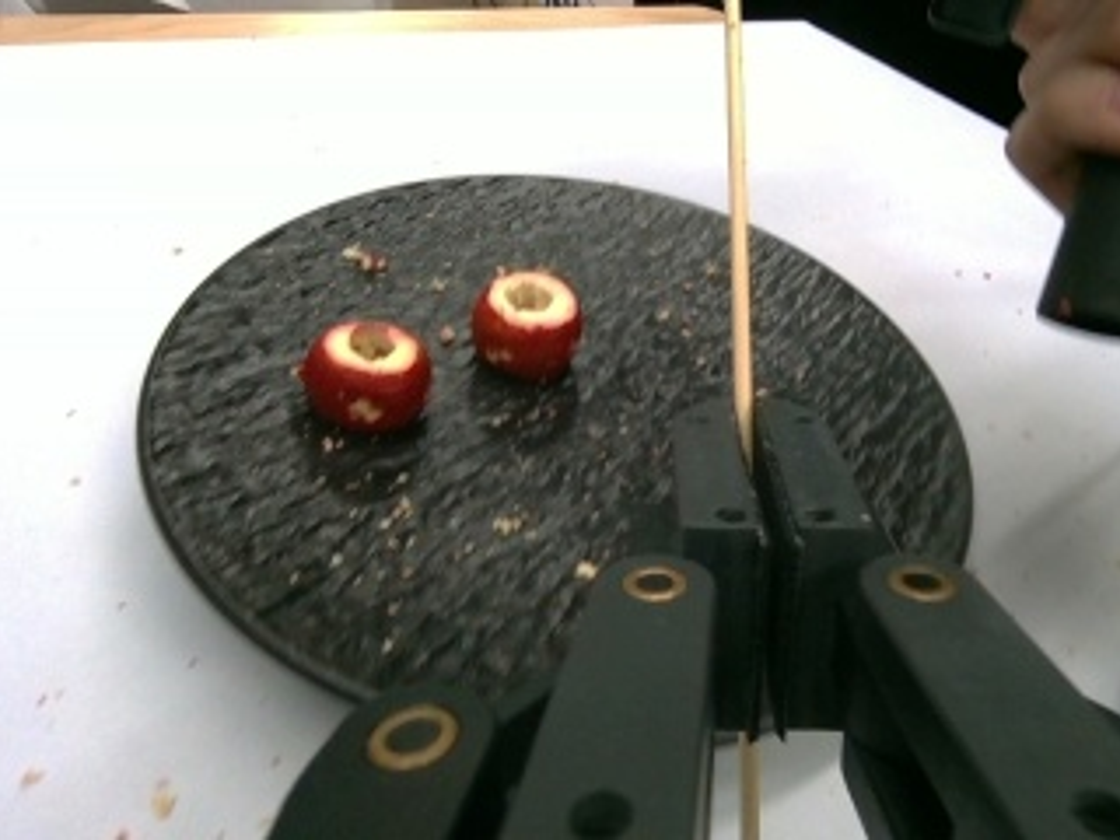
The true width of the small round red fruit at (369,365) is 29 millimetres.
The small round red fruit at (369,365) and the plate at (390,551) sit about 46 millimetres from each other.
